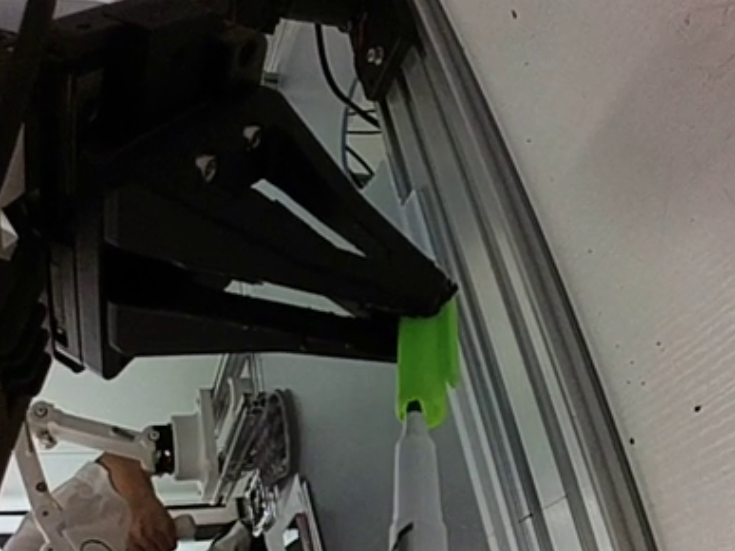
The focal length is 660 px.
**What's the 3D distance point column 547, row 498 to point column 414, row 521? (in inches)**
7.4 inches

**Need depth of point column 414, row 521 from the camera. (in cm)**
10.5 centimeters

